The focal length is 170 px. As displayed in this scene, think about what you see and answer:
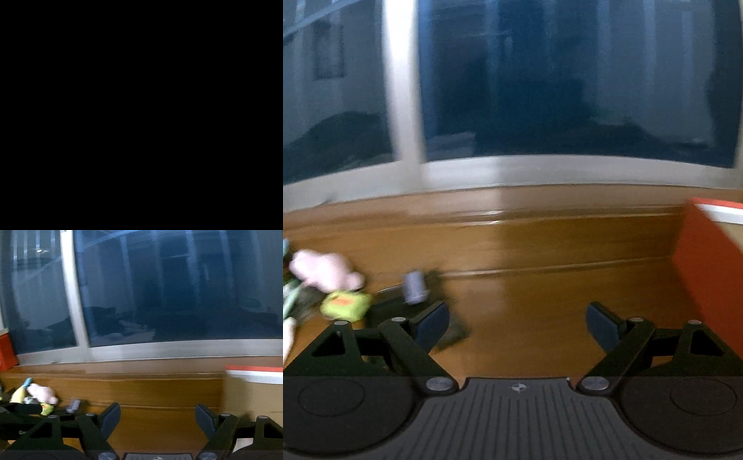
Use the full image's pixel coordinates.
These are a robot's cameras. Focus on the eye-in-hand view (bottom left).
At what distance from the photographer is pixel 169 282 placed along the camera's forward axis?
433 mm

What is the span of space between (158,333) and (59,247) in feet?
1.584

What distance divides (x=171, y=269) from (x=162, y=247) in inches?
2.70

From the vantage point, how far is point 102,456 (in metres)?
0.052

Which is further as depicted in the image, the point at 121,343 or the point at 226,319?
the point at 121,343

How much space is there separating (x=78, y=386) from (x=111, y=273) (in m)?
0.343

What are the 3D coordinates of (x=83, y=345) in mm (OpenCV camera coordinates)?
(-197, -2, 560)

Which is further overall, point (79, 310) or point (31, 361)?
point (31, 361)

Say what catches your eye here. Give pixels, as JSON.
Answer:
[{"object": "small red carton", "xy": [3, 351]}, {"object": "large dark window", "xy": [179, 284]}]

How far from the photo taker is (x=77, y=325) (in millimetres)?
542

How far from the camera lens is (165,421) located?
1.192ft

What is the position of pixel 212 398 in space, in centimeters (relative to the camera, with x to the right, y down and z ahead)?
(16.2, 12.3, 36.1)

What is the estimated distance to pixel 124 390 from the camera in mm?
428

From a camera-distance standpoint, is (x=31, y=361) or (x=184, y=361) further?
(x=31, y=361)

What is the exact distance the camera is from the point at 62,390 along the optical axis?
0.510 metres

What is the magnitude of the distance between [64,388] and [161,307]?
38.4 centimetres

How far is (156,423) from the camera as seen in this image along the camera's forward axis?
0.362 meters

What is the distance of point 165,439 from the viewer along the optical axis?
1.021ft
